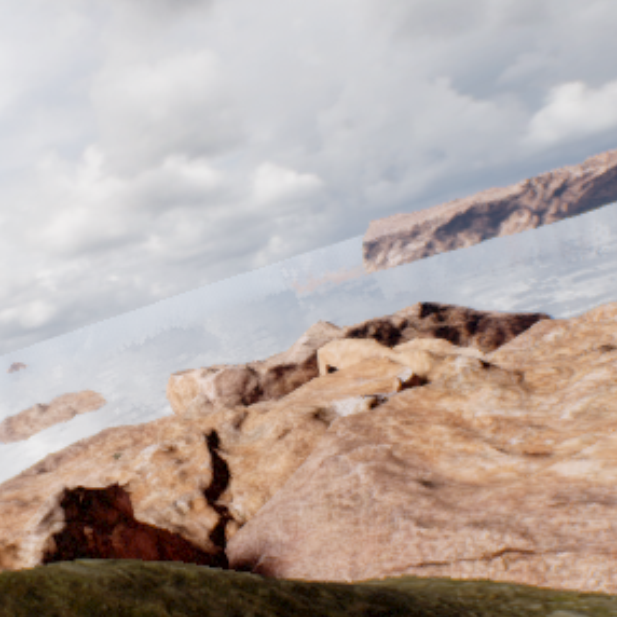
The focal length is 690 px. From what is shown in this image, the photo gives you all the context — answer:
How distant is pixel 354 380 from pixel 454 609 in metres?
52.7

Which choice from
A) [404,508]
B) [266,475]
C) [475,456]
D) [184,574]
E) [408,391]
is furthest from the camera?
[408,391]

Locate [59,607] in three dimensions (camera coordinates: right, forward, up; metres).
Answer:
(-4.76, 12.21, -5.81)

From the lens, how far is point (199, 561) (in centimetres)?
3716

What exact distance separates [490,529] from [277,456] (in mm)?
25191

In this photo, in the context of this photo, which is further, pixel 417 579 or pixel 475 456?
pixel 475 456

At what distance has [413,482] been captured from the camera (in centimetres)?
3810

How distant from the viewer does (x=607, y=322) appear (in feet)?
209

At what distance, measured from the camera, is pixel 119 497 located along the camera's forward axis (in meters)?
34.9

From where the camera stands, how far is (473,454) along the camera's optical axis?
4161 cm

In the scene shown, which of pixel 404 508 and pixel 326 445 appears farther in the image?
pixel 326 445

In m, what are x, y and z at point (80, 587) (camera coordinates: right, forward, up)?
(-4.61, 13.06, -5.76)

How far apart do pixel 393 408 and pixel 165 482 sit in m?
18.1

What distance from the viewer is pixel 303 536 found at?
38812mm

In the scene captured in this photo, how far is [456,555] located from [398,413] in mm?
21166

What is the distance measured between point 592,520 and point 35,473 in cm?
6060

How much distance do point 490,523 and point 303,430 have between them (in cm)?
2358

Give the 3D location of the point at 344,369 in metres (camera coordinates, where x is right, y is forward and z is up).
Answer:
(3.27, 78.87, -7.41)

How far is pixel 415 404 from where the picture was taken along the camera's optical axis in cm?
5290

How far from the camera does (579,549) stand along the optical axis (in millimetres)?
27144

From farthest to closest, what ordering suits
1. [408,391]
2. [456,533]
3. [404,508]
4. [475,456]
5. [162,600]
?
1. [408,391]
2. [475,456]
3. [404,508]
4. [456,533]
5. [162,600]

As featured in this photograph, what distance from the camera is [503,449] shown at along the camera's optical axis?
41657 millimetres

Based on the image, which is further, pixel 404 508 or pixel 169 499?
pixel 169 499
